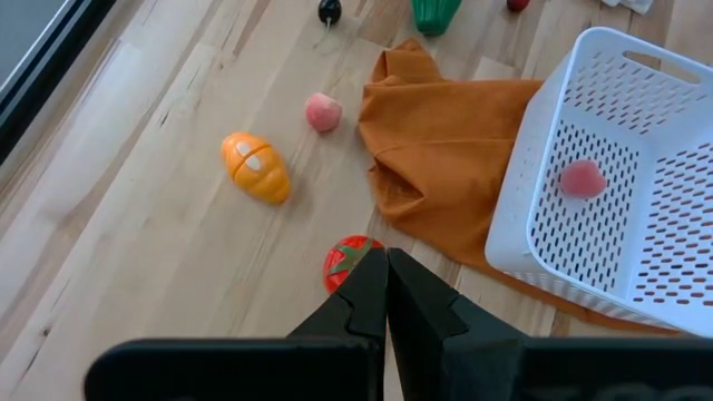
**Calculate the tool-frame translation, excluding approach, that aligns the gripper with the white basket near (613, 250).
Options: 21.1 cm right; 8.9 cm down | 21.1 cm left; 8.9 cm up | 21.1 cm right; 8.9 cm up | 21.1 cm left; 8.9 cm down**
21.1 cm right; 8.9 cm down

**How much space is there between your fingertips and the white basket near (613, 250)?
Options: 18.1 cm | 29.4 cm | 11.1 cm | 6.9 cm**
29.4 cm

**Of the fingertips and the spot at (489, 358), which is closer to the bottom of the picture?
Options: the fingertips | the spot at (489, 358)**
the spot at (489, 358)

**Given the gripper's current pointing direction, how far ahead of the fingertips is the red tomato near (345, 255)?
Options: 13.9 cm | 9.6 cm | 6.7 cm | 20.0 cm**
13.9 cm

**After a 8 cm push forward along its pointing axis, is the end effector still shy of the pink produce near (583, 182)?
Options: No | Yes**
Yes

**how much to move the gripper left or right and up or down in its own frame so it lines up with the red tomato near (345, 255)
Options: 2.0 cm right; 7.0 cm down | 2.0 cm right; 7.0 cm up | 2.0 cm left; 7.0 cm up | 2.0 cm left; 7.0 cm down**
2.0 cm left; 7.0 cm down

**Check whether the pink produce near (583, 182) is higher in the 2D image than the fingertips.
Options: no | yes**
yes

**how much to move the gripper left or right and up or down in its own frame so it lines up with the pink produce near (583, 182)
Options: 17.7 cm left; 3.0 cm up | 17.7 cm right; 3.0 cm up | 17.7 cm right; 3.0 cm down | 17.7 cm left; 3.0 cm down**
17.7 cm right; 3.0 cm down

